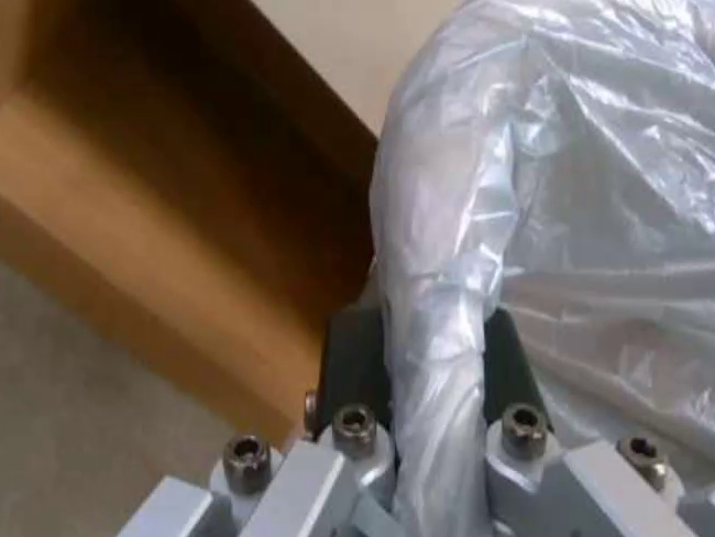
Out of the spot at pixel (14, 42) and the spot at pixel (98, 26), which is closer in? the spot at pixel (14, 42)
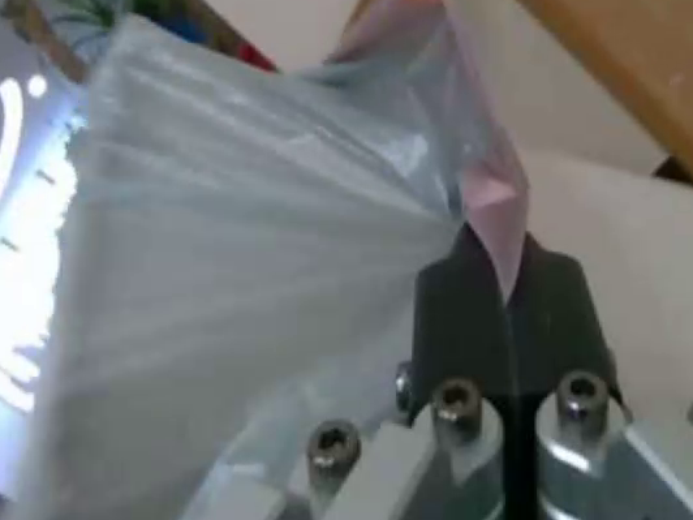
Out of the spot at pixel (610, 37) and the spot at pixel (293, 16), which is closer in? the spot at pixel (610, 37)
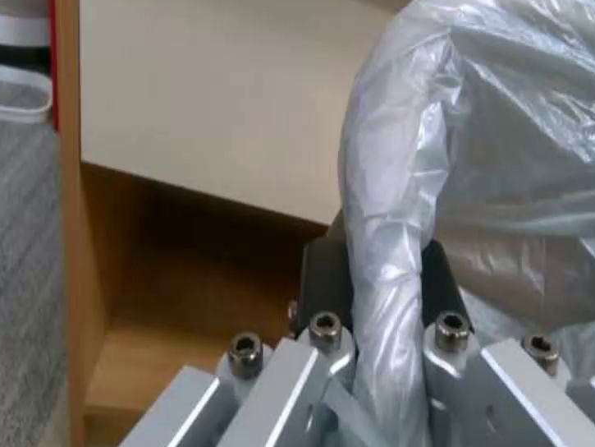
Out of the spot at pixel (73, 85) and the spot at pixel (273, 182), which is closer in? the spot at pixel (73, 85)
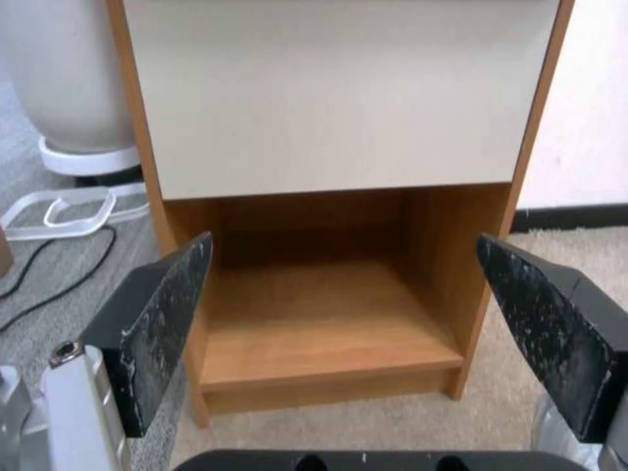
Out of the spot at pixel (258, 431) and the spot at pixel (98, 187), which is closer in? the spot at pixel (258, 431)
